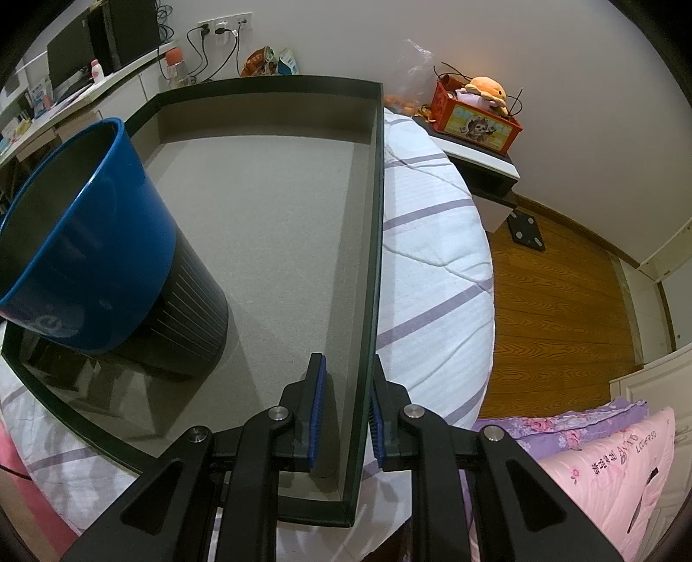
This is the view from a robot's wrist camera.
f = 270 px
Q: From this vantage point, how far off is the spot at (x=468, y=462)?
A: Depth: 6.3 centimetres.
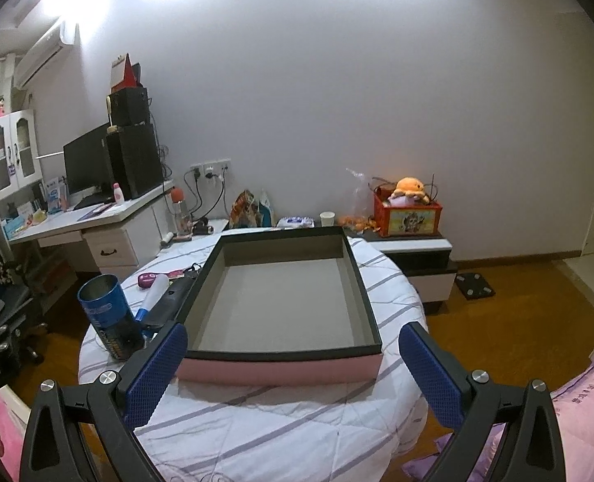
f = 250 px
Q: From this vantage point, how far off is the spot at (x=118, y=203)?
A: Depth: 101.5 centimetres.
